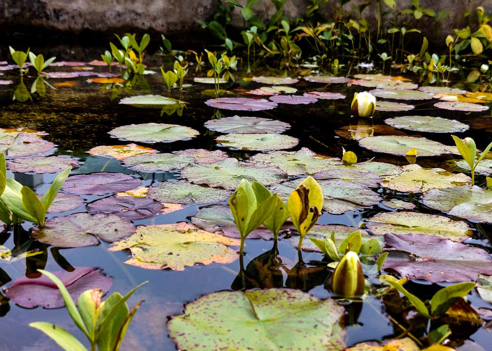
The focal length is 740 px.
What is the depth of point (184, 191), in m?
1.168
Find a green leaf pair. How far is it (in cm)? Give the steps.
Pixel: (92, 318)
Edges: (29, 324), (132, 317)
Size in the image = √((132 - 29)² + (324 - 317)²) = 103 px
Physical size ≈ 10.1 cm
Distance from the camera = focal length · physical size / size in the image = 740 · 10.1 / 103 = 72.6 cm
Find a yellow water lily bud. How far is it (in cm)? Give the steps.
Pixel: (348, 277)
Edges: (347, 297), (351, 251)
Size in the image = √((351 - 347)² + (297 - 251)²) = 46 px
Physical size ≈ 5.4 cm
Distance from the camera = focal length · physical size / size in the image = 740 · 5.4 / 46 = 86.9 cm
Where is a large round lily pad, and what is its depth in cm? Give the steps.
Pixel: (176, 247)
Edges: (111, 247), (238, 245)
Size in the image = √((238 - 111)² + (247 - 245)²) = 127 px
Physical size ≈ 16.5 cm
Distance from the camera = focal length · physical size / size in the image = 740 · 16.5 / 127 = 96.1 cm
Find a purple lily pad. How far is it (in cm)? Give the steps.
Pixel: (51, 292)
Edges: (5, 295), (110, 277)
Size in the image = √((110 - 5)² + (295 - 277)²) = 107 px
Physical size ≈ 12.4 cm
Distance from the camera = focal length · physical size / size in the image = 740 · 12.4 / 107 = 85.8 cm
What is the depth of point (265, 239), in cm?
100.9
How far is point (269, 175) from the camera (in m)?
1.256
